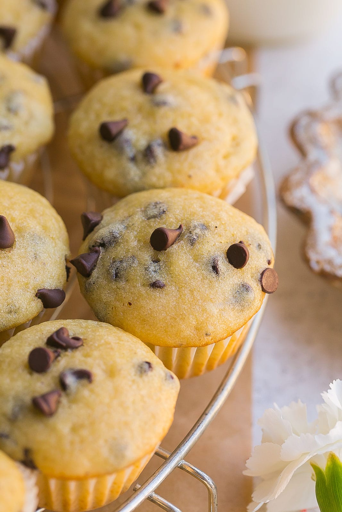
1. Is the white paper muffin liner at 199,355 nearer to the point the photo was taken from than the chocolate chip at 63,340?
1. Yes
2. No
2.
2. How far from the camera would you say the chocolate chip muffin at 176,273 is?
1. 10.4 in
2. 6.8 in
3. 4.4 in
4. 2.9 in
1.
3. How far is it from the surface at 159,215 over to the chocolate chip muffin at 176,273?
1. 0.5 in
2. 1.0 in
2.
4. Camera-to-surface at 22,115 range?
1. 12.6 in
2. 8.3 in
1.
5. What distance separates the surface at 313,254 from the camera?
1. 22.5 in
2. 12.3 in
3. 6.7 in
2.
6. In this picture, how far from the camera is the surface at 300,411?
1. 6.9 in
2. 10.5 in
2.
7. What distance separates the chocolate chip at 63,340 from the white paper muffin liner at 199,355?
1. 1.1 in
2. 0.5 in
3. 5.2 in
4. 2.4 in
4.
